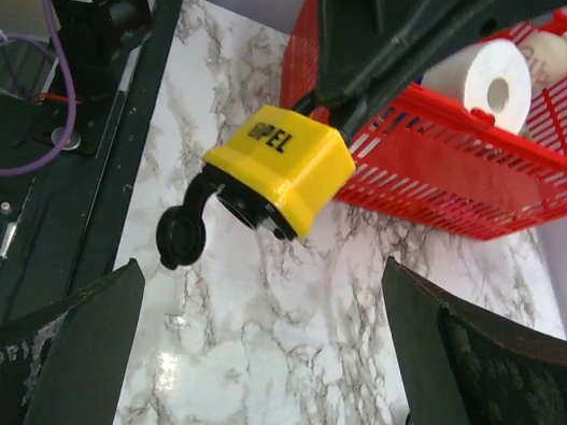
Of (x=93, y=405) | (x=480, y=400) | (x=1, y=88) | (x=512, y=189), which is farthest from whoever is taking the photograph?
(x=512, y=189)

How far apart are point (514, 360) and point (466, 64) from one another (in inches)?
16.83

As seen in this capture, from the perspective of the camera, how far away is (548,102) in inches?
26.21

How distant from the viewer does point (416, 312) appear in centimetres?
11.5

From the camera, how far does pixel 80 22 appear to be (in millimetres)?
399

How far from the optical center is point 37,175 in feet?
1.443

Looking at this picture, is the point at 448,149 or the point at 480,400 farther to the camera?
the point at 448,149

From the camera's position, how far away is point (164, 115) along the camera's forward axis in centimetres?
54.6

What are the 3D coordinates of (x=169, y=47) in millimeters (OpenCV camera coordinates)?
(-164, -236, 605)

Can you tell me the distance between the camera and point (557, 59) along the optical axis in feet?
2.035

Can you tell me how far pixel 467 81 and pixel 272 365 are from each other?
360 mm

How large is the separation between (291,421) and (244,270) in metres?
0.171

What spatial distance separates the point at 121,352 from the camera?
0.127 m

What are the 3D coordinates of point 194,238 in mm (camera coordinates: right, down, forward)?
(-33, 10, 158)

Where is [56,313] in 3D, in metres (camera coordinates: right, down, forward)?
(-0.054, 0.024, 0.099)

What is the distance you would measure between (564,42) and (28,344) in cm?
76.4

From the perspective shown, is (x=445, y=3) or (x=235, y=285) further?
(x=235, y=285)

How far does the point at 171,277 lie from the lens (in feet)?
1.495

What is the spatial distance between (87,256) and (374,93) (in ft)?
1.210

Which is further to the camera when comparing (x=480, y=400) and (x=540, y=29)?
(x=540, y=29)

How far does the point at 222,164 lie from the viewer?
148 millimetres

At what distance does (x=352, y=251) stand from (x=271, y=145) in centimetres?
45.1

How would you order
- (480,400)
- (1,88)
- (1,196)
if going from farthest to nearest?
(1,88) → (1,196) → (480,400)
